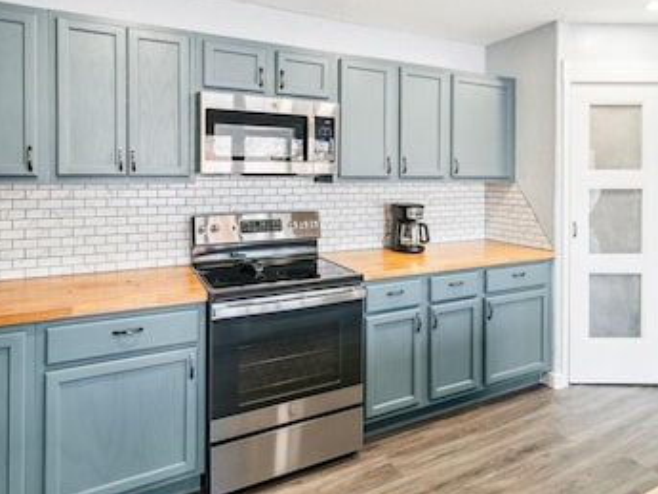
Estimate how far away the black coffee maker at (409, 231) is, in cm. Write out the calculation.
Edge pixels: (409, 202), (409, 253)
Physical span ≈ 35.3 cm
Apparent span = 253 - 202 = 51 px
Focal length ≈ 480 px
Distance = focal length * physical span / apparent span = 480 * 35.3 / 51 = 332.2 cm
